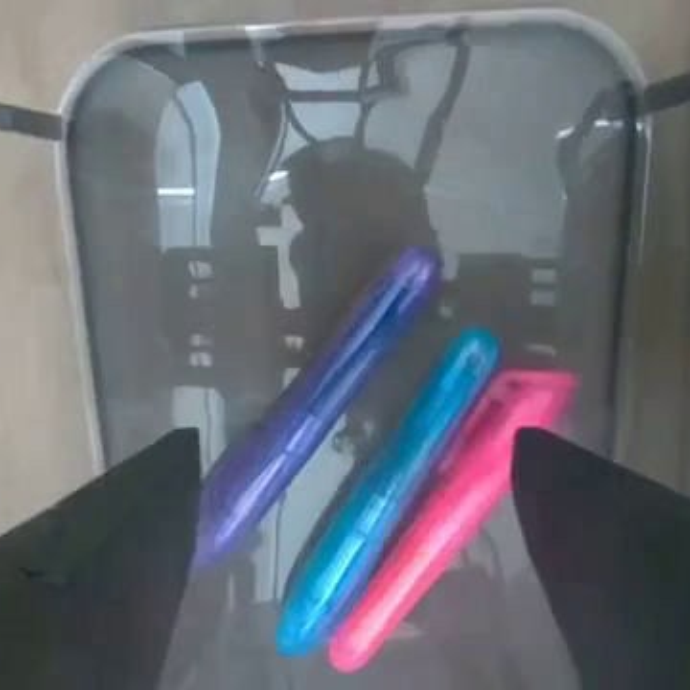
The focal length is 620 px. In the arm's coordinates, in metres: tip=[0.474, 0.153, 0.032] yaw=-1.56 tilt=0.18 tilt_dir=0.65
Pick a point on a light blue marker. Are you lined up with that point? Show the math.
Light blue marker: pixel (388, 487)
Spot straight below the gripper: (364, 397)
Gap right in the picture ~ 0.006 m
Gap up in the picture ~ -0.015 m
Picture right, in the arm's axes = (cos(yaw), sin(yaw)) = (cos(-1.56), sin(-1.56)) = (0.011, -1.000)
Picture up, in the arm's axes = (-sin(yaw), cos(yaw)) = (1.000, 0.011)
Move = gap right * picture right + gap up * picture up = 0.006 * (0.011, -1.000) + (-0.015) * (1.000, 0.011) = (-0.015, -0.006) m
Goal = tip + move = (0.474, 0.153) + (-0.015, -0.006) = (0.459, 0.147) m
Distance to move = sqrt((-0.015)**2 + (-0.006)**2) = 0.016 m
Lined up (within 0.02 m)? 0.016 < 0.02, so yes
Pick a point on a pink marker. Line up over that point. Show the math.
Pink marker: pixel (445, 516)
Spot straight below the gripper: (364, 397)
Gap right in the picture ~ 0.018 m
Gap up in the picture ~ -0.021 m
Picture right, in the arm's axes = (cos(yaw), sin(yaw)) = (cos(-1.56), sin(-1.56)) = (0.011, -1.000)
Picture up, in the arm's axes = (-sin(yaw), cos(yaw)) = (1.000, 0.011)
Move = gap right * picture right + gap up * picture up = 0.018 * (0.011, -1.000) + (-0.021) * (1.000, 0.011) = (-0.021, -0.018) m
Goal = tip + move = (0.474, 0.153) + (-0.021, -0.018) = (0.453, 0.135) m
Distance to move = sqrt((-0.021)**2 + (-0.018)**2) = 0.028 m
Lined up to begin with (within 0.02 m)? 0.028 >= 0.02, so no
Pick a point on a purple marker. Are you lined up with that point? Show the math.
Purple marker: pixel (317, 405)
Spot straight below the gripper: (364, 397)
Gap right in the picture ~ -0.010 m
Gap up in the picture ~ 0.002 m
Picture right, in the arm's axes = (cos(yaw), sin(yaw)) = (cos(-1.56), sin(-1.56)) = (0.011, -1.000)
Picture up, in the arm's axes = (-sin(yaw), cos(yaw)) = (1.000, 0.011)
Move = gap right * picture right + gap up * picture up = -0.010 * (0.011, -1.000) + 0.002 * (1.000, 0.011) = (0.002, 0.010) m
Goal = tip + move = (0.474, 0.153) + (0.002, 0.010) = (0.476, 0.163) m
Distance to move = sqrt(0.002**2 + 0.010**2) = 0.010 m
Lined up (within 0.02 m)? 0.010 < 0.02, so yes
